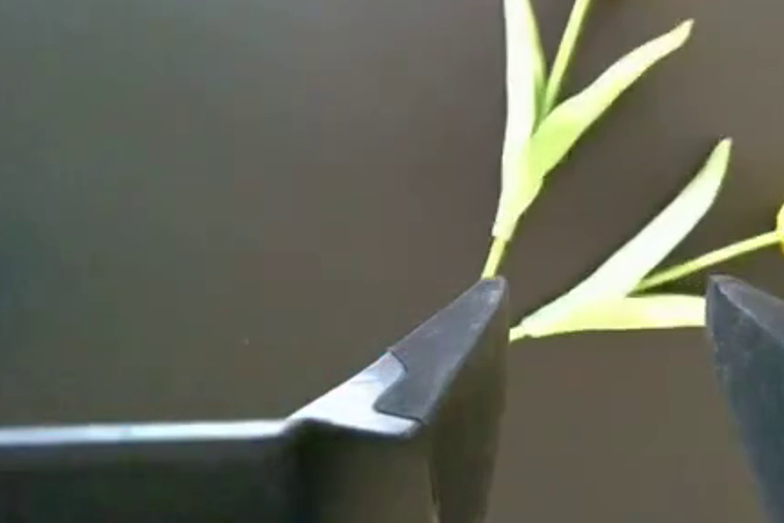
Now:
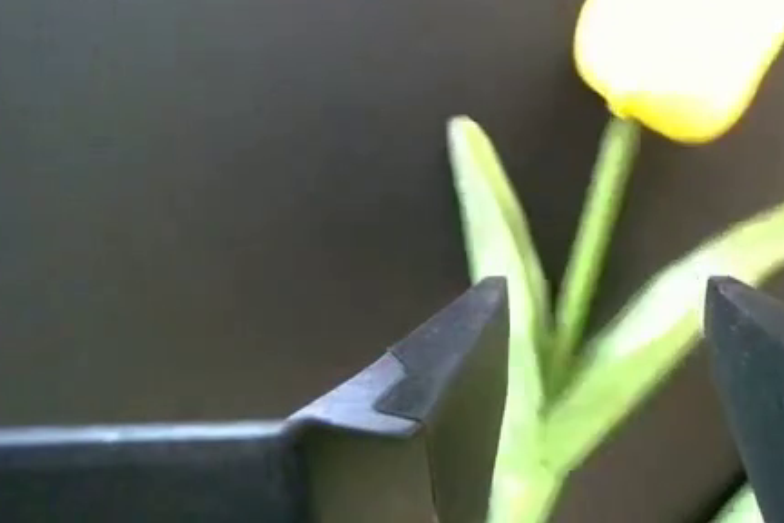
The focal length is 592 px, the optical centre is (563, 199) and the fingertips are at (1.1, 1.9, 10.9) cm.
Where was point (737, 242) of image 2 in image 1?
[643, 50]
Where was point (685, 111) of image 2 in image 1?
out of view
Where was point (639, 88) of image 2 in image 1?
out of view
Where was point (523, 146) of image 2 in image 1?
out of view
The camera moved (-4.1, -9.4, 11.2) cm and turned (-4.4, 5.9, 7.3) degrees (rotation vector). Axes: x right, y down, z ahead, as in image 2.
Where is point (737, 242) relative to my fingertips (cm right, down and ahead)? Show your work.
Match in image 1: (643, 50)
Lens distortion: small
Corrected for the turn = (643, 50) rotated by (4.4, -5.9, -7.3) degrees = (560, -3)
Shift in y = -3 − 242 = -245 px
Pixels from centre = -3 − 199 = -202 px
Depth = (focal length × move down − pixels from centre × move ahead) ÷ shift = (592 × (-9.4) − (-202) × 11.2) ÷ (-245) = (-5564.8 − (-2262.4)) ÷ (-245) = -3302.4 ÷ (-245) = 13.5 cm
Right of the camera = (x − centre x) × depth ÷ focal length = (737 − 563) × 13.5 ÷ 592 = 4.0 cm
Down from the camera = (y − centre y) × depth ÷ focal length = (242 − 199) × 13.5 ÷ 592 = 1.0 cm
Offset = (right, down, depth) − fingertips = (4.0, 1.0, 13.5) − (1.1, 1.9, 10.9) = (2.9, -0.9, 2.6) cm
Would the fingertips close on that exact spot? no
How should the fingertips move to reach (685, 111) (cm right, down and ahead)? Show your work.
Match in image 1: out of view, so can't triangulate
Depth by eye ≈ 11.0 cm
Right of the camera = (x − centre x) × depth ÷ focal length = (685 − 563) × 11.0 ÷ 592 = 2.3 cm
Down from the camera = (y − centre y) × depth ÷ focal length = (111 − 199) × 11.0 ÷ 592 = -1.6 cm
Offset = (right, down, depth) − fingertips = (2.3, -1.6, 11.0) − (1.1, 1.9, 10.9) = (1.2, -3.5, 0.1) cm
Would the fingertips close on that exact spot? no
